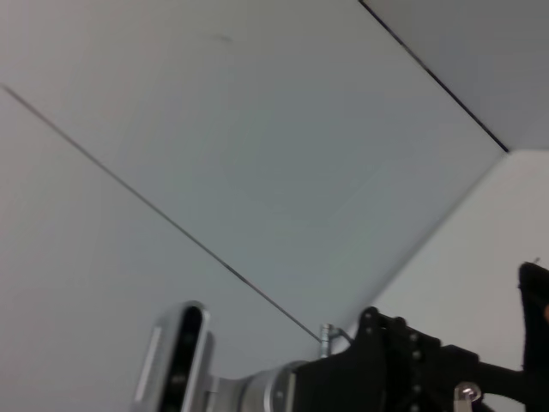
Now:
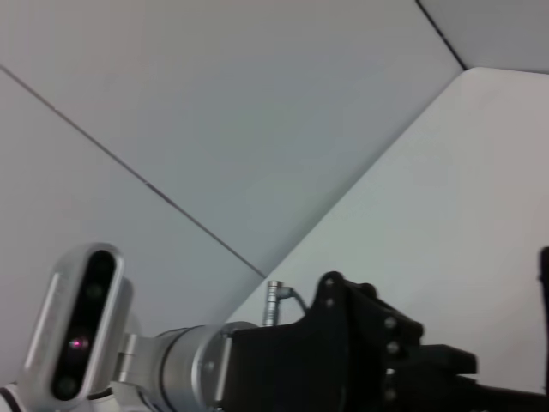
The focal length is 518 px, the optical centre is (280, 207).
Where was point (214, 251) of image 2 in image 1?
[278, 319]
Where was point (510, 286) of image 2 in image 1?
out of view
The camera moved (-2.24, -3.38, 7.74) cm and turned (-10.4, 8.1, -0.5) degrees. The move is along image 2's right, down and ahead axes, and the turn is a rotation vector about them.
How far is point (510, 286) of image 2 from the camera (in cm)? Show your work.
Same point in image 1: out of view, so can't triangulate
Estimated depth ≈ 44.0 cm
